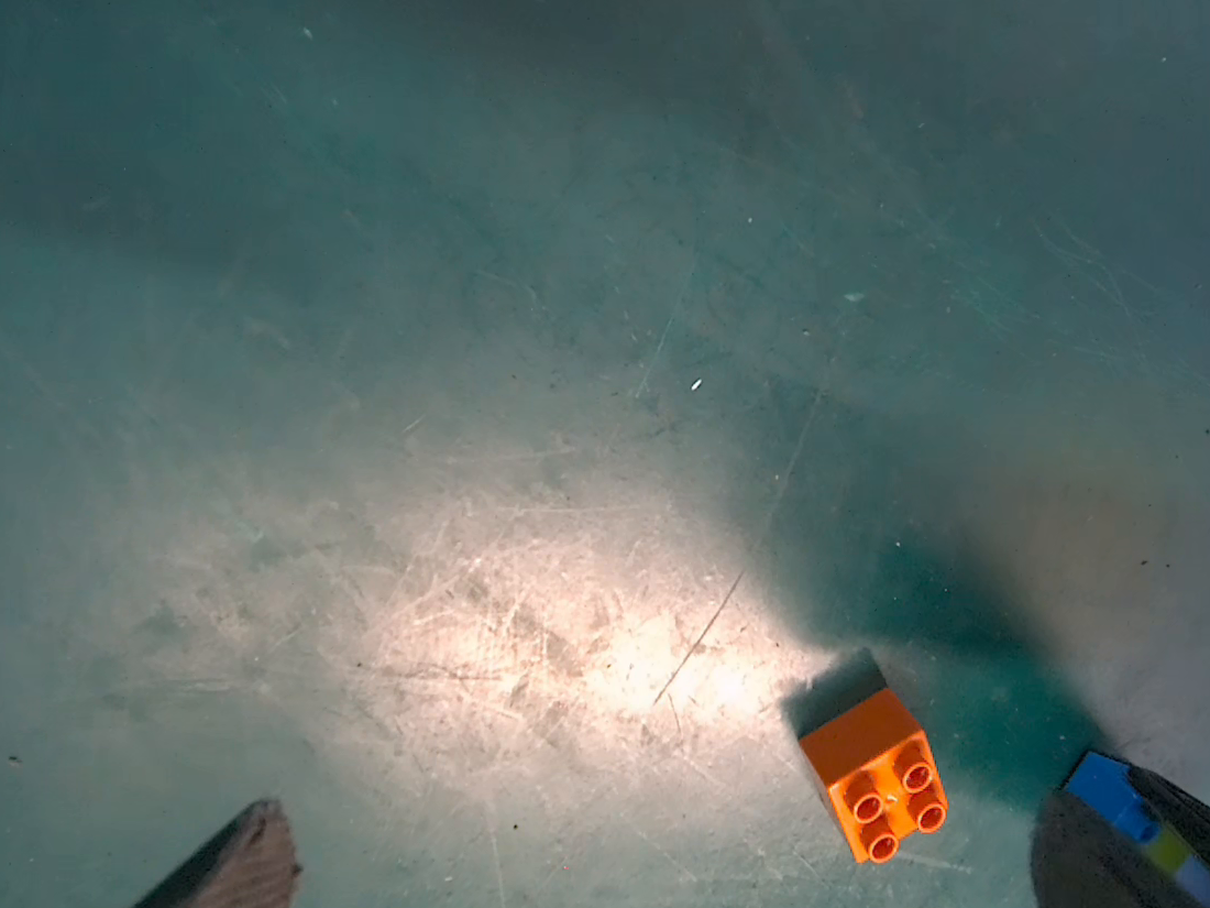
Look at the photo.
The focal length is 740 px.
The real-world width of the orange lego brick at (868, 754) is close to 1.2 in.
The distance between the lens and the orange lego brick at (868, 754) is 8.2 in.
